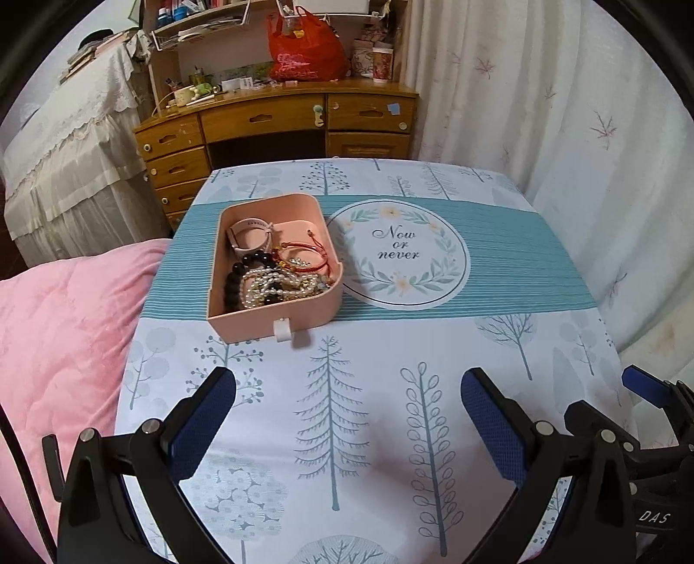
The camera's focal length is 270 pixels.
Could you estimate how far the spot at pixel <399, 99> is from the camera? approx. 785 millimetres
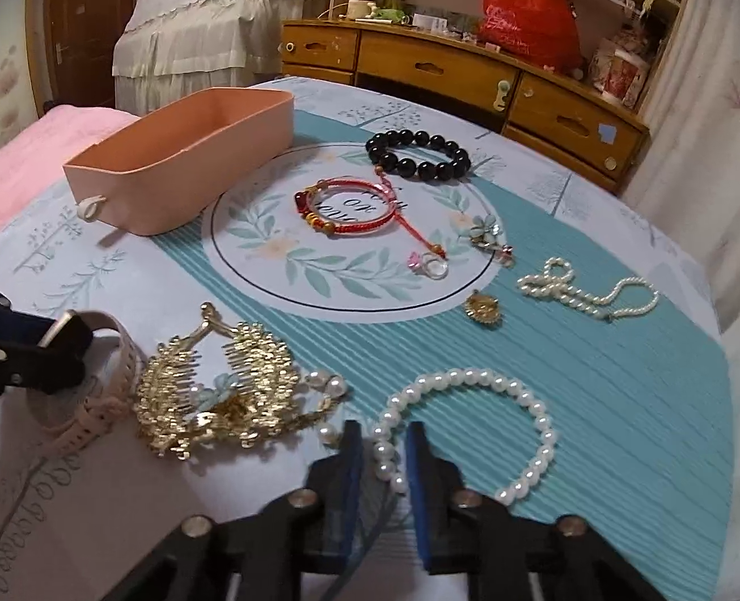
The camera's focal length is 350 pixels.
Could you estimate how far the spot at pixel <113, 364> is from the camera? approx. 134 millimetres
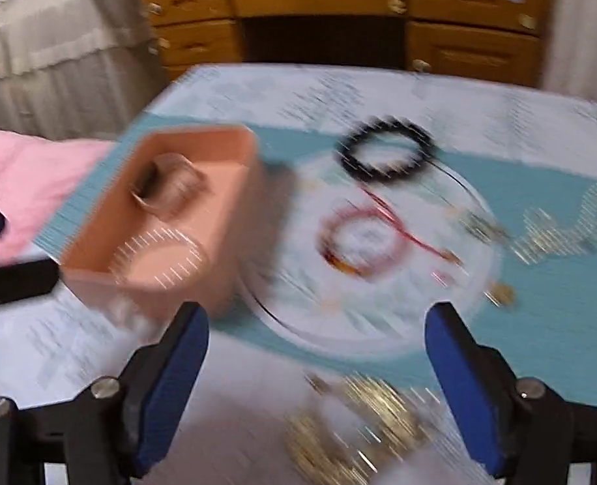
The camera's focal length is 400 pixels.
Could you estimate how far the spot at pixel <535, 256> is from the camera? approx. 261 millimetres
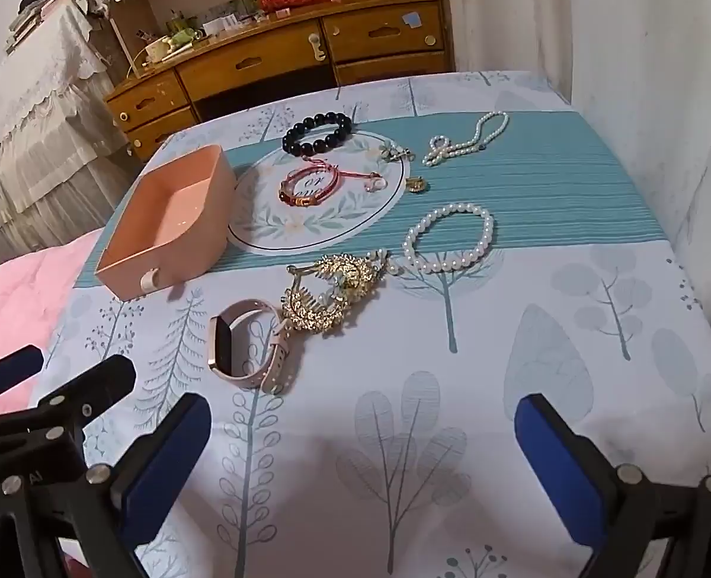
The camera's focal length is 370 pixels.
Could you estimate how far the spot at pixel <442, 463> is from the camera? approx. 183 millimetres
